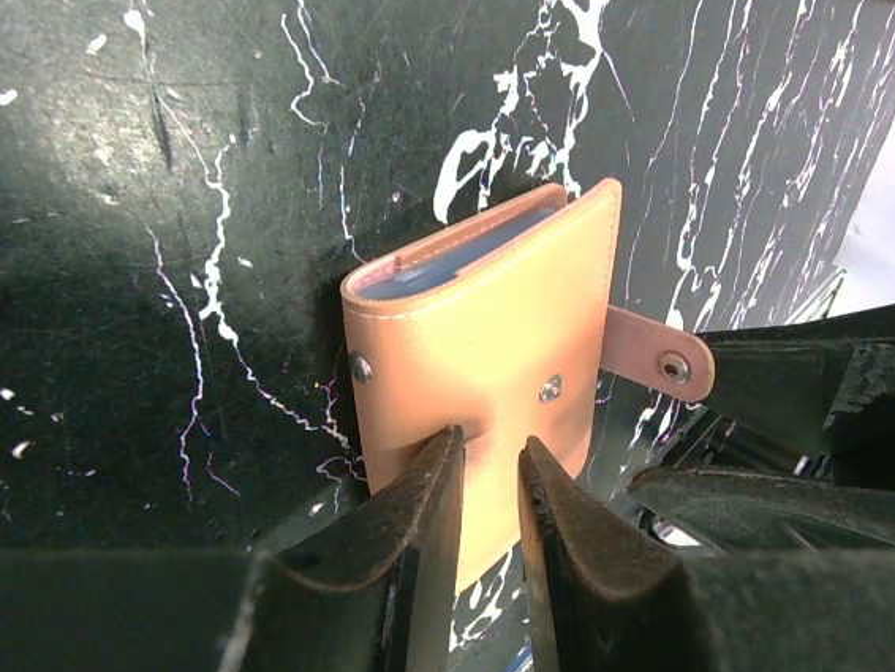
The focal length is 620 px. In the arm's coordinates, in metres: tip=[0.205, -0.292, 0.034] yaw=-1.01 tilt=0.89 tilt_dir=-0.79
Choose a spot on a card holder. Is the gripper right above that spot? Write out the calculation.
Card holder: at (476, 323)
Where the gripper would land: (480, 441)
Offset right in the image ≈ -0.002 m
Offset up in the image ≈ 0.037 m
Image right, in the arm's axes = (cos(yaw), sin(yaw)) = (cos(-1.01), sin(-1.01)) = (0.532, -0.847)
Image up, in the arm's axes = (-sin(yaw), cos(yaw)) = (0.847, 0.532)
Move = offset right × image right + offset up × image up = -0.002 × (0.532, -0.847) + 0.037 × (0.847, 0.532) = (0.030, 0.021) m
Goal = tip + move = (0.205, -0.292) + (0.030, 0.021) = (0.235, -0.271) m
Length of the move = √(0.030² + 0.021²) = 0.037 m
Lined up (within 0.02 m)? 0.037 ≥ 0.02, so no
